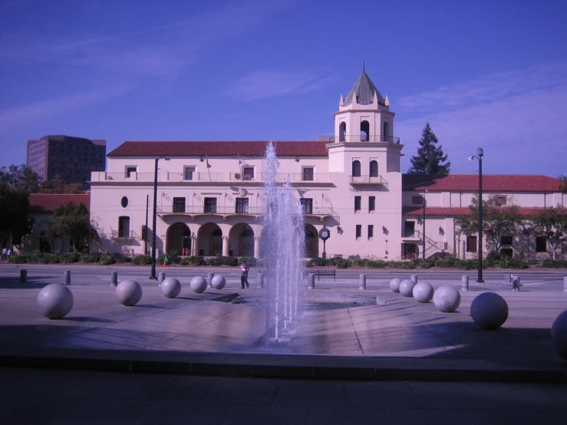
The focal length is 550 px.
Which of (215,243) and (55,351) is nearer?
(55,351)

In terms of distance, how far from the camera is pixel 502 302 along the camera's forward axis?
11844 millimetres

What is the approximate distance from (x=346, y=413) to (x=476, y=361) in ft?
9.93

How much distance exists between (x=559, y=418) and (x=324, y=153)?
188 ft

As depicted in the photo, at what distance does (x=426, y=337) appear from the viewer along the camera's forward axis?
1159cm

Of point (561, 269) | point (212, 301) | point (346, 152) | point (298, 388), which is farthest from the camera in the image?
point (346, 152)

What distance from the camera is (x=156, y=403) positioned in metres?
6.73

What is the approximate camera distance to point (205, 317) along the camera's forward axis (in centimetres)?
1527

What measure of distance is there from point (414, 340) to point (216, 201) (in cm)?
5113

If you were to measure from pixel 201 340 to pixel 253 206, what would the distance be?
48.7 m

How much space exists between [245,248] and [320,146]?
48.3 feet

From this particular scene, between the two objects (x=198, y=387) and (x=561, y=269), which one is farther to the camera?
(x=561, y=269)

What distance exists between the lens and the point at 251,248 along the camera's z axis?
6269 centimetres

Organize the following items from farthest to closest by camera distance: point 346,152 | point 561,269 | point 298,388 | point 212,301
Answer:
1. point 346,152
2. point 561,269
3. point 212,301
4. point 298,388

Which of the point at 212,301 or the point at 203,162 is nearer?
the point at 212,301

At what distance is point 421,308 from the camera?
665 inches

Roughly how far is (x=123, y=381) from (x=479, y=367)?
5054 millimetres

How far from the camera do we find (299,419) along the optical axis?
621 centimetres

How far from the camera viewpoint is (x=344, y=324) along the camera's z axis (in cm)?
1500

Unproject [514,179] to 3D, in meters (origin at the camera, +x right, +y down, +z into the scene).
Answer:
(26.39, -3.81, 62.97)

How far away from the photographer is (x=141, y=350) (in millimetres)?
9648

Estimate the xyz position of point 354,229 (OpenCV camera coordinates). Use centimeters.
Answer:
(767, 186, 5925)

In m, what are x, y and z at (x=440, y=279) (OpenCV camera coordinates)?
(10.38, 4.43, 36.38)
